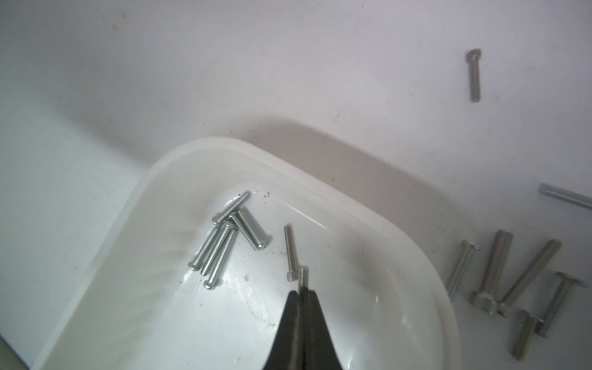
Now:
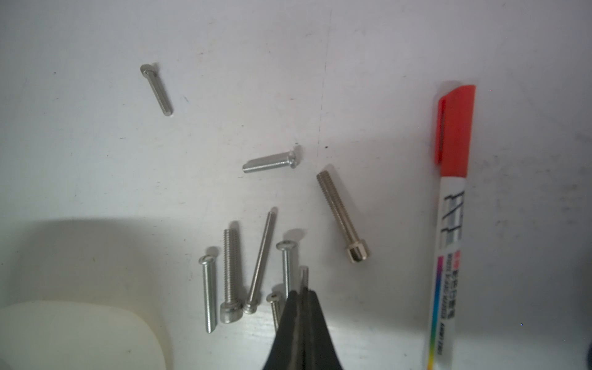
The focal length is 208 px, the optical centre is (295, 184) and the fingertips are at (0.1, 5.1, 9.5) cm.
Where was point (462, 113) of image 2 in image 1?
out of view
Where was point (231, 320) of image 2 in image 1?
[480, 307]
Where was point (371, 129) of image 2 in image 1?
out of view
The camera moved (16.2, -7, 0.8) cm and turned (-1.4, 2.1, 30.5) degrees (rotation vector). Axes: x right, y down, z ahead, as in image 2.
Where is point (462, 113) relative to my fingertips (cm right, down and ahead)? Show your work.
Same point in image 1: out of view, so can't triangulate
Depth ≈ 9.9 cm
Right of the camera ≈ 8.0 cm
Down from the camera ≈ -3.1 cm
Offset = (right, down, depth) - fingertips = (8.0, -3.1, 9.9) - (0.1, 5.1, 9.5) = (7.9, -8.2, 0.4) cm
Between the fingers? no
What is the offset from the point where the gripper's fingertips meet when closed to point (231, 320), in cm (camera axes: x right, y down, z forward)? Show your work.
Same point in image 1: (480, 307)
Lens distortion: small
Corrected for the turn = (480, 307) rotated by (1.4, -2.1, -30.5) degrees = (499, 193)
Disparity in x = 499 - 231 = 268 px
Pixels from centre = 499 - 295 = 204 px
Depth = (focal length * move right - pixels from centre * move ahead) / disparity = (208 * 16.2 - 204 * 0.8) / 268 = (3369.6 - 163.2) / 268 = 3206.4 / 268 = 12.0 cm
Right of the camera ≈ -3.8 cm
Down from the camera ≈ 7.4 cm
Offset = (right, down, depth) - fingertips = (-3.8, 7.4, 12.0) - (0.1, 5.1, 9.5) = (-3.9, 2.3, 2.5) cm
Between the fingers? no
